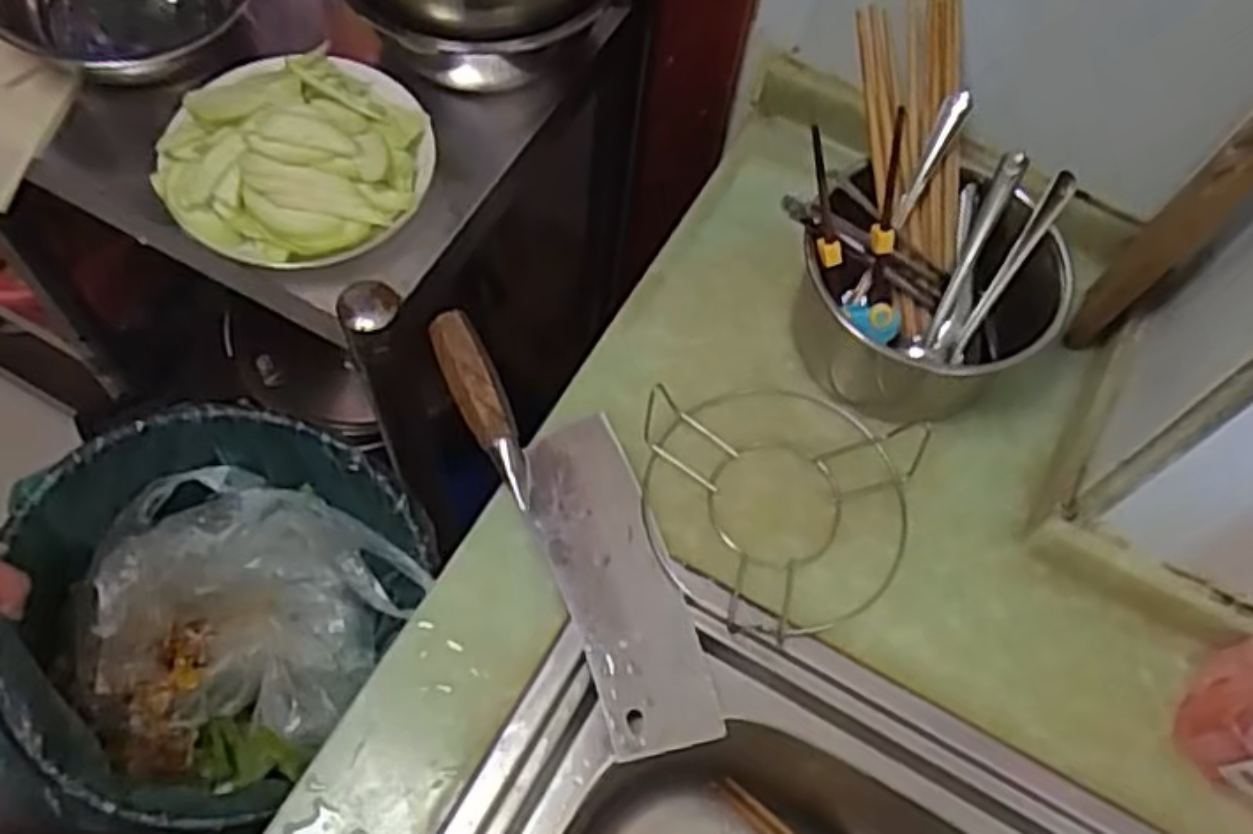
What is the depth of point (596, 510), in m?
0.588
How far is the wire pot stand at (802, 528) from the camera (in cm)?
59.9
